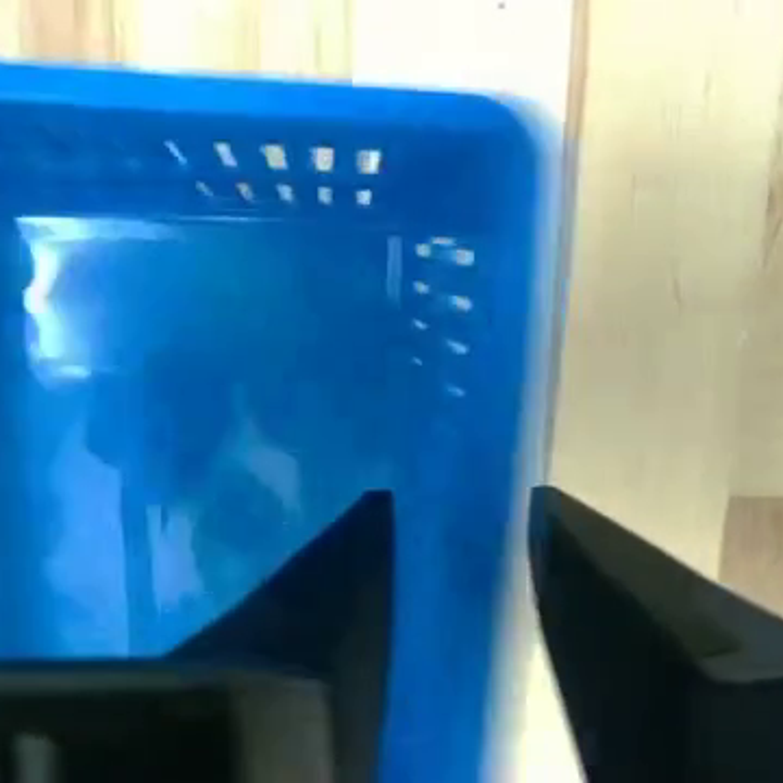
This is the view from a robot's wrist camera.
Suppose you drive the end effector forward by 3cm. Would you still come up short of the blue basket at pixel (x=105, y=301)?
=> yep
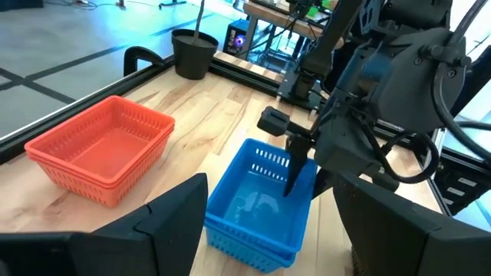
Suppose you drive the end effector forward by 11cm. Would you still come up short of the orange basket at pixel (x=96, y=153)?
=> yep
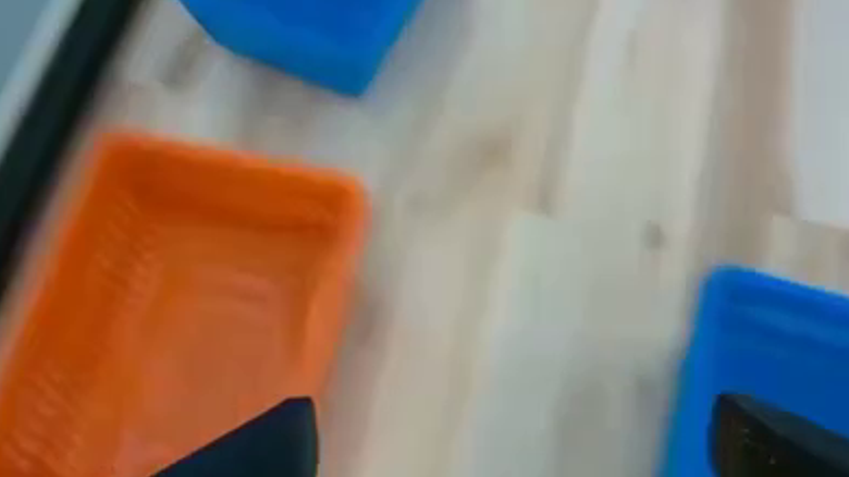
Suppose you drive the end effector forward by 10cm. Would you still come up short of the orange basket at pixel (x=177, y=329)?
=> yep
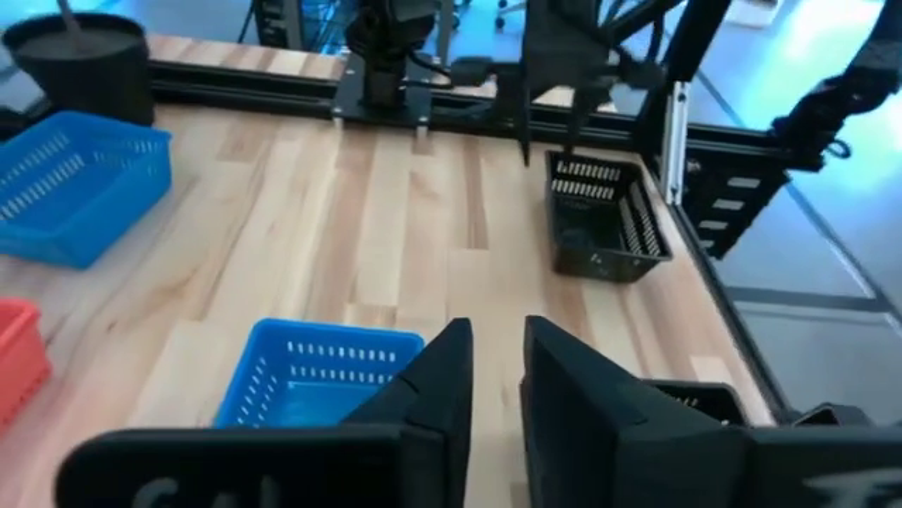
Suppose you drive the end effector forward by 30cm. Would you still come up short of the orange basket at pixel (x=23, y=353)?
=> nope
